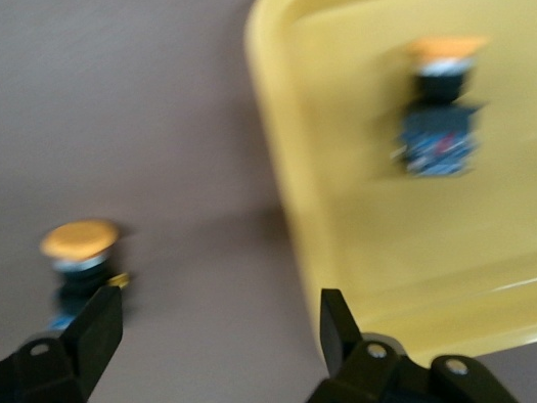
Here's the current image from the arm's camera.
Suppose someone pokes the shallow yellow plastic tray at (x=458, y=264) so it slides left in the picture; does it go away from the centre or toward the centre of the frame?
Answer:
Toward the centre
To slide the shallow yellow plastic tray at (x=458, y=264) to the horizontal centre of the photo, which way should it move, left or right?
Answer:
Left
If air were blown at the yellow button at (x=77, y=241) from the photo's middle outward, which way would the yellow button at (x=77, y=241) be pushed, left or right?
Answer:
Left
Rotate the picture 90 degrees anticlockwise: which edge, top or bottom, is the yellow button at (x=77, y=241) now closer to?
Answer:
Bottom
